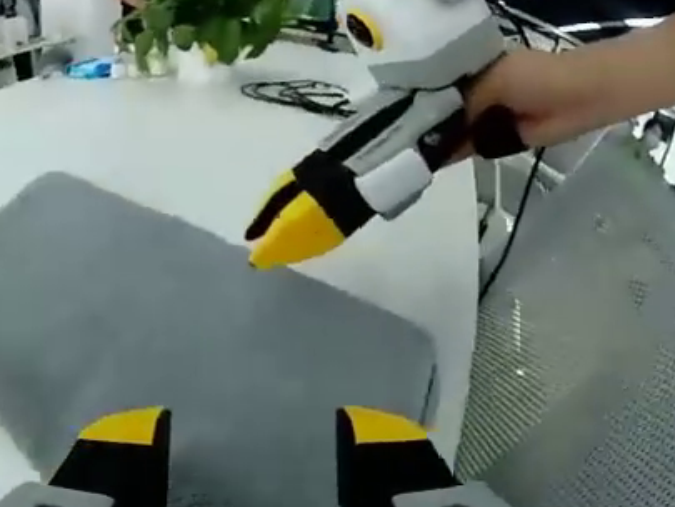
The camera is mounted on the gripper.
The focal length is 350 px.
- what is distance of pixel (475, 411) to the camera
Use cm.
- Roughly 19.7 cm
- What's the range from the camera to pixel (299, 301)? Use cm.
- Roughly 22.0 cm
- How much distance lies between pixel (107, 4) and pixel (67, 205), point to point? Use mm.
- Roughly 3159 mm
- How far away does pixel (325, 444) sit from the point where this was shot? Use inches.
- Roughly 5.9 in
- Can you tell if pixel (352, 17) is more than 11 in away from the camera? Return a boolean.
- False
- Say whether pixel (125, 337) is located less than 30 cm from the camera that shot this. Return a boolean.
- True
